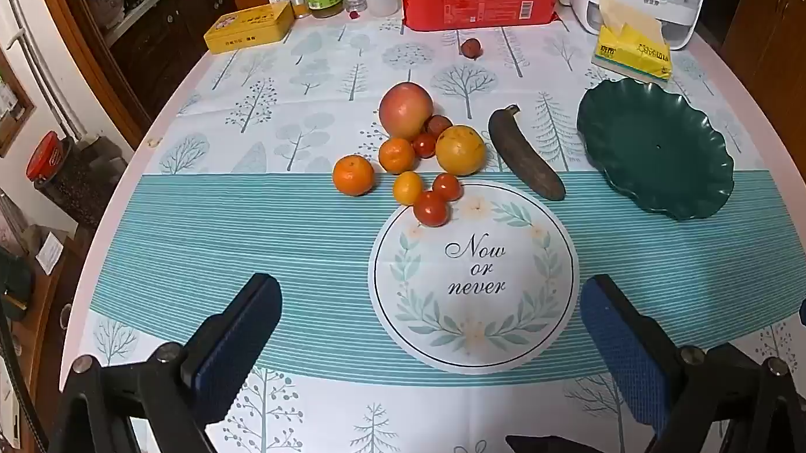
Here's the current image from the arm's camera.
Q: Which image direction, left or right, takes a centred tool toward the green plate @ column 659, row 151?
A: right
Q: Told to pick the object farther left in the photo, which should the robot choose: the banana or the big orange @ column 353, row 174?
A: the big orange
